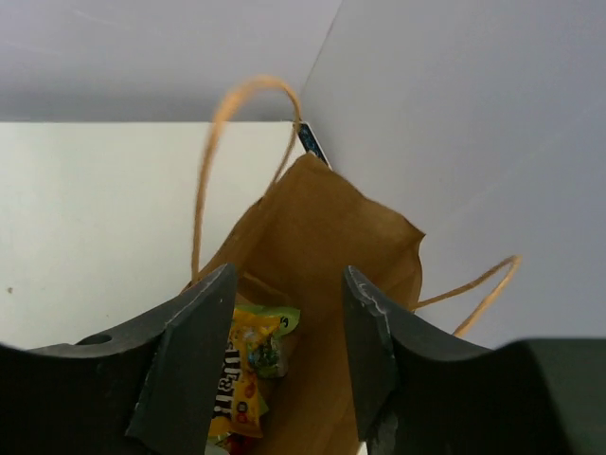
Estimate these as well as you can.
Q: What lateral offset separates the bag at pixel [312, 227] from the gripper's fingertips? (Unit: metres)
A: Right by 0.014 metres.
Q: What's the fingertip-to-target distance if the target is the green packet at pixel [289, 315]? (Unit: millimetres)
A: 302 millimetres.
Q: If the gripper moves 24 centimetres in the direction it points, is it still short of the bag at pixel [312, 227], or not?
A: No.
